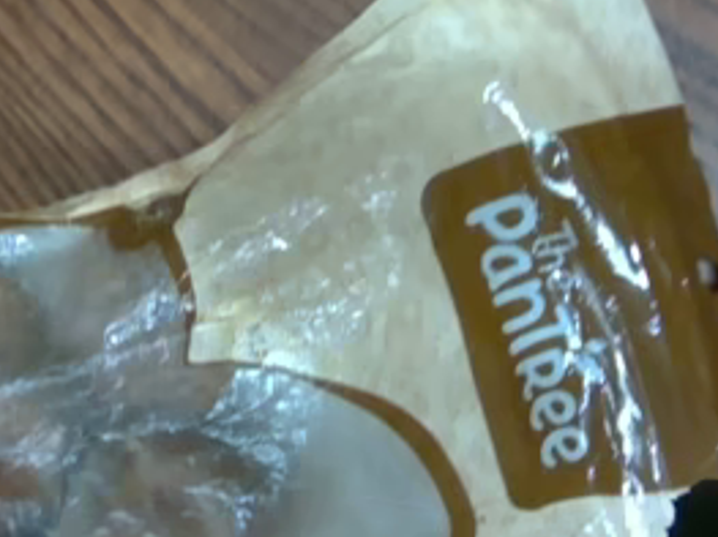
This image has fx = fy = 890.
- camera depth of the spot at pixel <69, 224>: 17.7 cm.
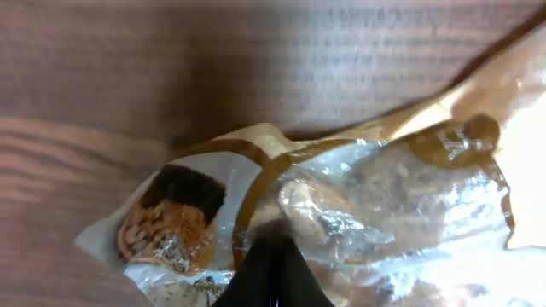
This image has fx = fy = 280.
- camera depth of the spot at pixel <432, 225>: 9.7 cm.
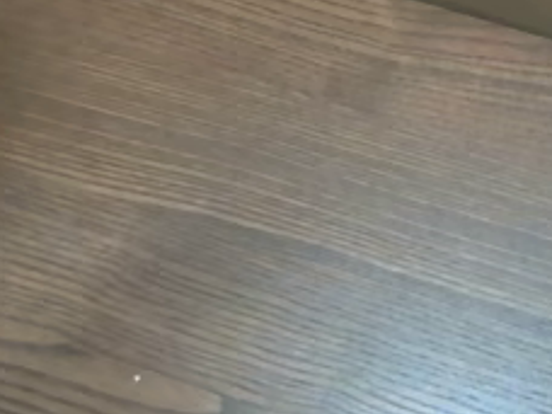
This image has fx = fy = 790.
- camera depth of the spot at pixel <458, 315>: 41.3 cm.
